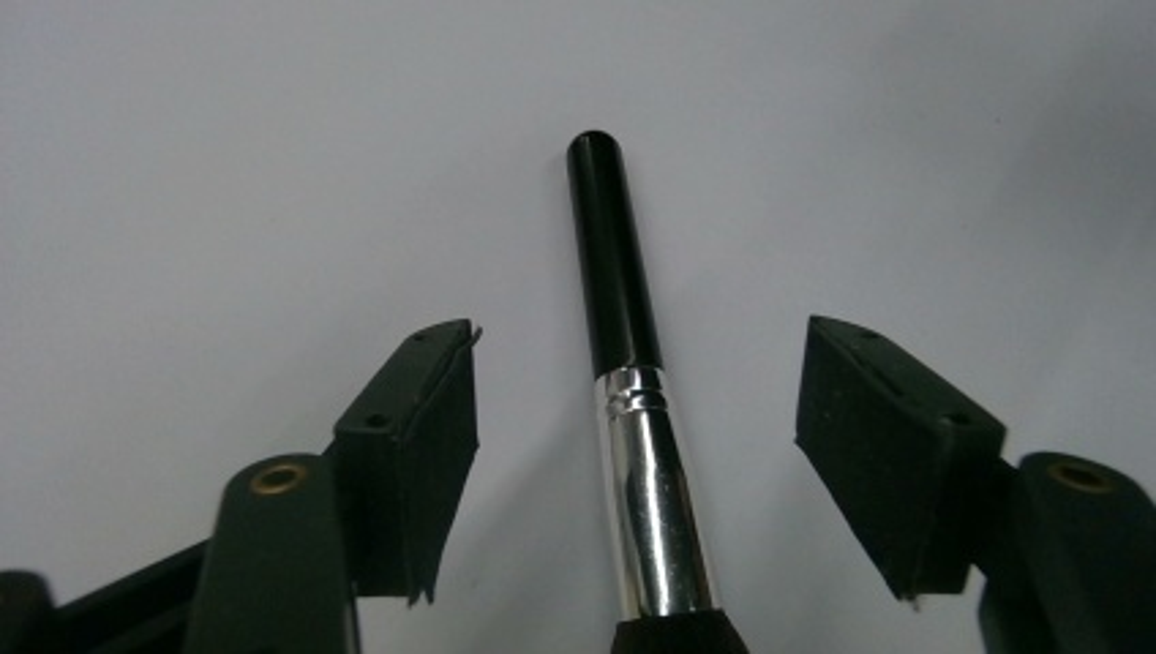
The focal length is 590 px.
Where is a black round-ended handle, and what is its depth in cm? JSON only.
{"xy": [620, 320], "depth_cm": 14.1}
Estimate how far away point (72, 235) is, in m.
0.179
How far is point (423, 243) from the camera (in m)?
0.172
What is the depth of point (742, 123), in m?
0.191
